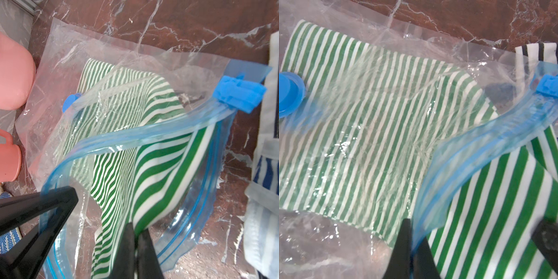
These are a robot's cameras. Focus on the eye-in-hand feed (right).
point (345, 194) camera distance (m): 0.172
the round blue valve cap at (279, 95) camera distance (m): 0.149
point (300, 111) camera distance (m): 0.172
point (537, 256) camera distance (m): 0.095
